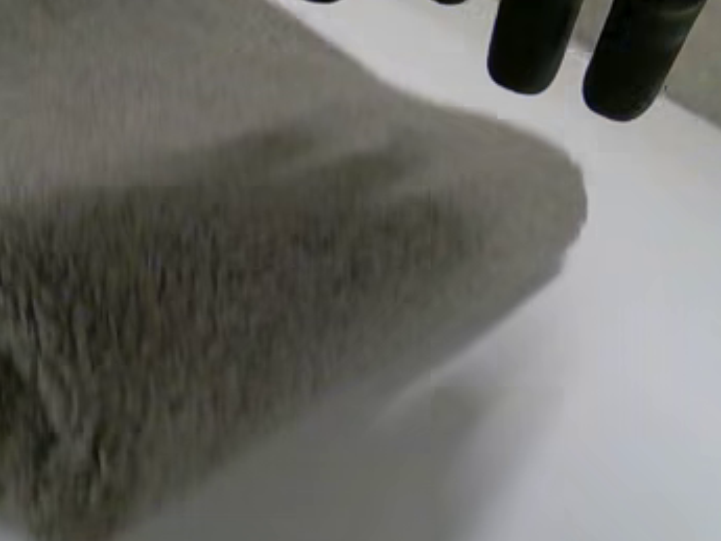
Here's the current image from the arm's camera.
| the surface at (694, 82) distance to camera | 63 cm. |
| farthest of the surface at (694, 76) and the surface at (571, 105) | The surface at (694, 76). |
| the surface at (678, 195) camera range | 46 cm. |
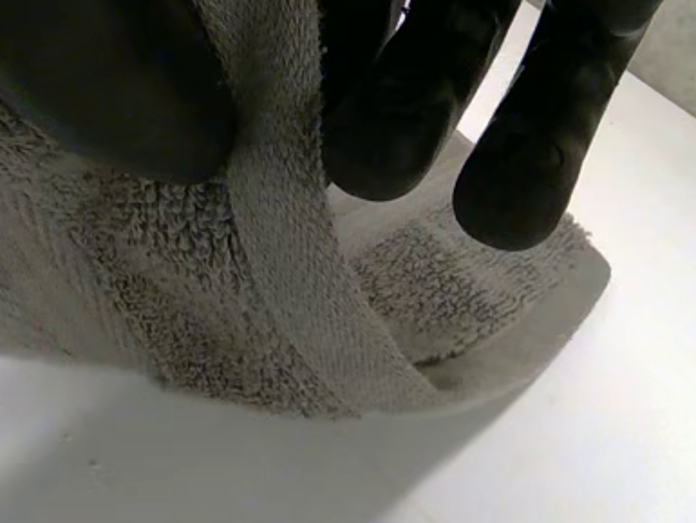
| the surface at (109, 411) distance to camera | 16 cm. |
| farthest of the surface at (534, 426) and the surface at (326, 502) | The surface at (534, 426). |
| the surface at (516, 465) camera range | 21 cm. |
